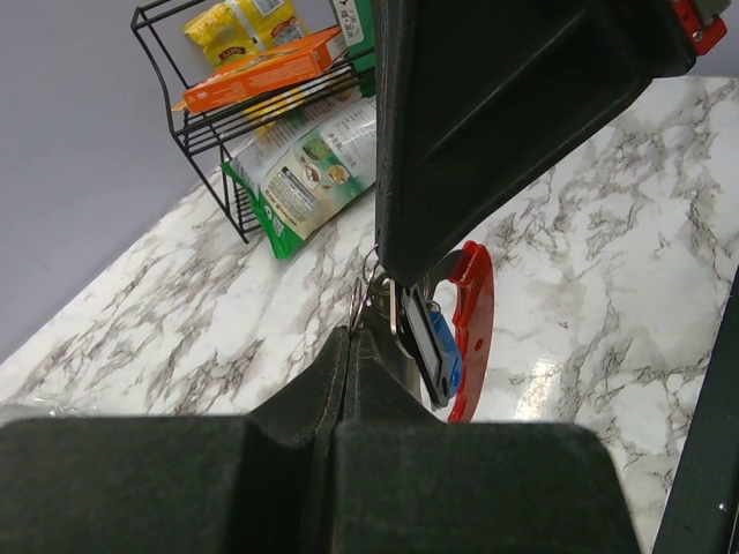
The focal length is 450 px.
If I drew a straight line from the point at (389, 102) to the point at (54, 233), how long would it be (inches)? around 26 in
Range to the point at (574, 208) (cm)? around 48 cm
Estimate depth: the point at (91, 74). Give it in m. around 0.58 m
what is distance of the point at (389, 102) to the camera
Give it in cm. around 11 cm
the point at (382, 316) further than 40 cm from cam no
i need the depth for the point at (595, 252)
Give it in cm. around 44 cm
